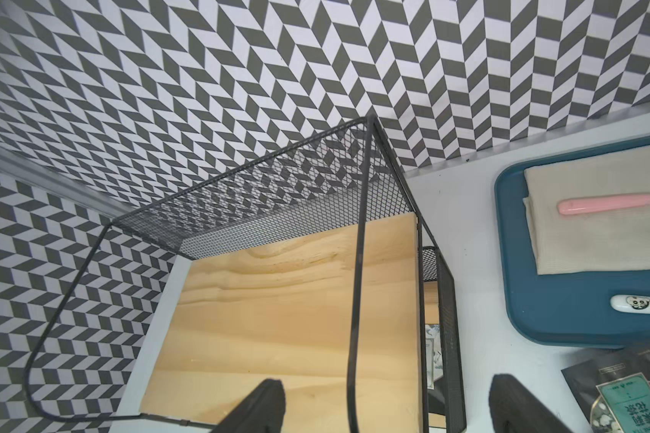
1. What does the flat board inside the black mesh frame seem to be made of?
Light-coloured wood
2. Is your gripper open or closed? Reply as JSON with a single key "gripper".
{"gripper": "open"}
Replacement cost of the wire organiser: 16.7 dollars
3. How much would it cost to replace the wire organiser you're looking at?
16.7 dollars
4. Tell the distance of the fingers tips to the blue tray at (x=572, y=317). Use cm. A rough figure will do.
29 cm.
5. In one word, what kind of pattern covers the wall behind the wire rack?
Geometric
